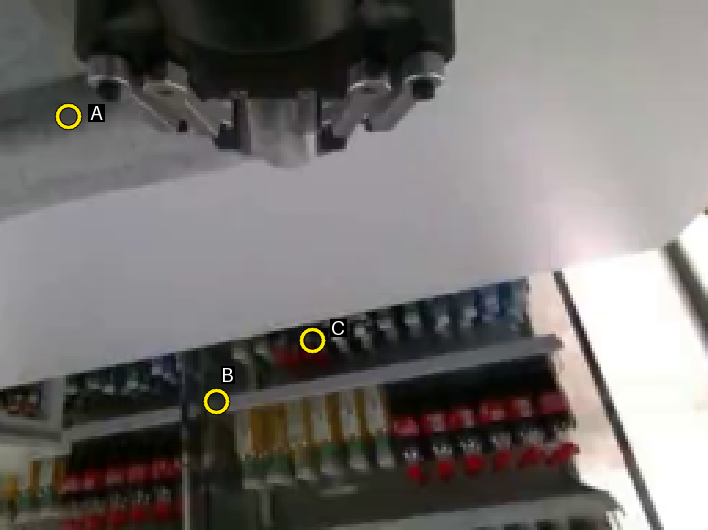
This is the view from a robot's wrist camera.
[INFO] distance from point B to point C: 0.31 meters
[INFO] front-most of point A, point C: point A
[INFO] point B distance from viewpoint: 1.27 meters
